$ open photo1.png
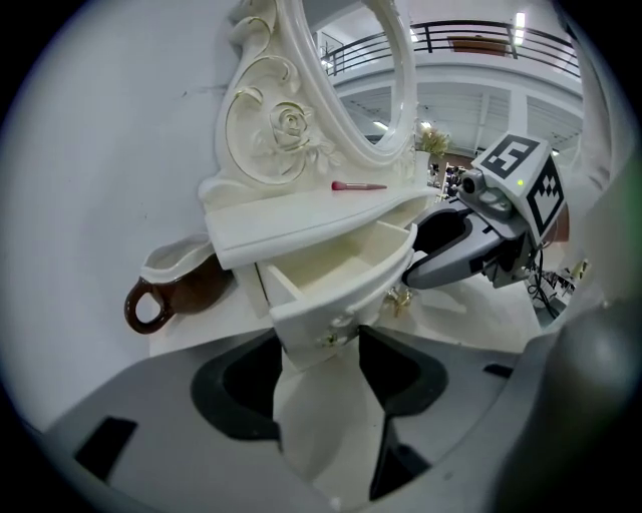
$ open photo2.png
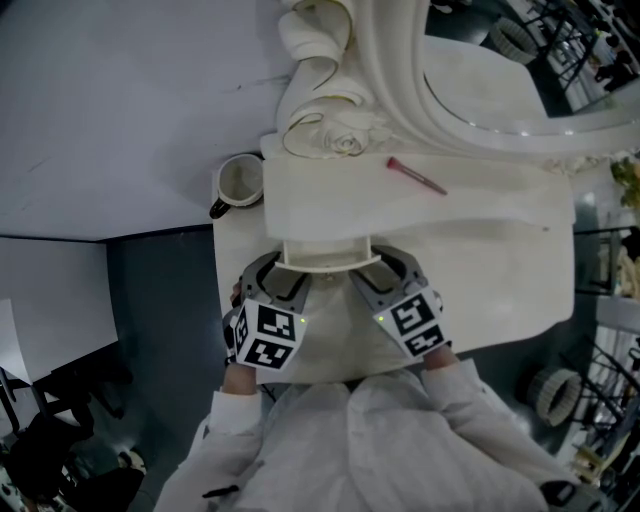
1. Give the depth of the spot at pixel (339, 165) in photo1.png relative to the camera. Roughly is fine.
Approximately 263 millimetres.
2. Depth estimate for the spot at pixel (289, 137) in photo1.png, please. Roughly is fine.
Approximately 161 millimetres.
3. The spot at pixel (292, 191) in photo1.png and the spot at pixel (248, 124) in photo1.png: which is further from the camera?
The spot at pixel (292, 191) in photo1.png.
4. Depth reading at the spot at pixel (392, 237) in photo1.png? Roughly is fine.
Approximately 134 millimetres.
